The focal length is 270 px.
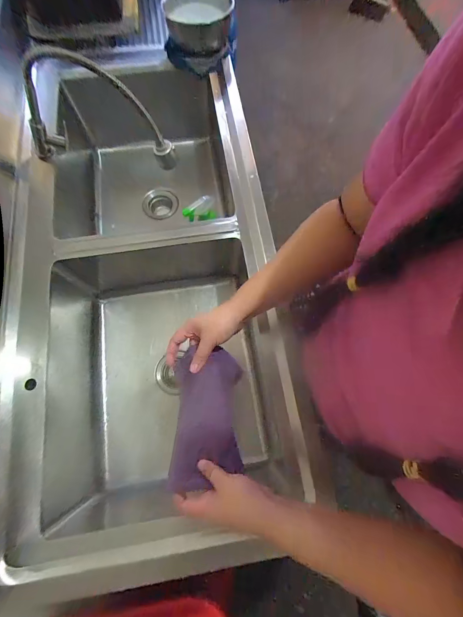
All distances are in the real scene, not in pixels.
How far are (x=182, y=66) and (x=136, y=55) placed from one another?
0.148 m

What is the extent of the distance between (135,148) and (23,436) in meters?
0.878

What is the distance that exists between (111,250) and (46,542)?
0.519 meters

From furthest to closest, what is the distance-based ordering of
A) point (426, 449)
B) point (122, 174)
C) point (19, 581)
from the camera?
1. point (122, 174)
2. point (19, 581)
3. point (426, 449)

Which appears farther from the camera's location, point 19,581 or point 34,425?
point 34,425

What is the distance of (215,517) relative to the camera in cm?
32.9

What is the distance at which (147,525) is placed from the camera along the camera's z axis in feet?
1.433

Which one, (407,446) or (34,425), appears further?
(34,425)

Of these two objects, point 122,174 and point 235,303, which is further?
point 122,174

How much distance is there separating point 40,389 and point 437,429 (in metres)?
0.631

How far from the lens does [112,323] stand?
773 mm

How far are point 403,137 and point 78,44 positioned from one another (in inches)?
39.25

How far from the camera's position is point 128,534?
1.411ft

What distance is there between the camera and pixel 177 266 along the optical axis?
0.708 metres

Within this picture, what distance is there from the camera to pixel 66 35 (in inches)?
29.06

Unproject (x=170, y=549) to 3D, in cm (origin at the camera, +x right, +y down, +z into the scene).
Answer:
(-9.6, 37.8, 42.3)

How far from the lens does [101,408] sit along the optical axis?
667mm

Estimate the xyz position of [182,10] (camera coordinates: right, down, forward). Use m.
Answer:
(-0.139, -0.850, 0.767)

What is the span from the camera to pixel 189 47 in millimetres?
719

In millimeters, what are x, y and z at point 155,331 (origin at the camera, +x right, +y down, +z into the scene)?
(-235, 72, 831)

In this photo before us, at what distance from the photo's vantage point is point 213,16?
2.656ft

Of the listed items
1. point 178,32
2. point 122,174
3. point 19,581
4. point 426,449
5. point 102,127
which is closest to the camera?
point 426,449

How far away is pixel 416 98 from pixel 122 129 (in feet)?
2.987
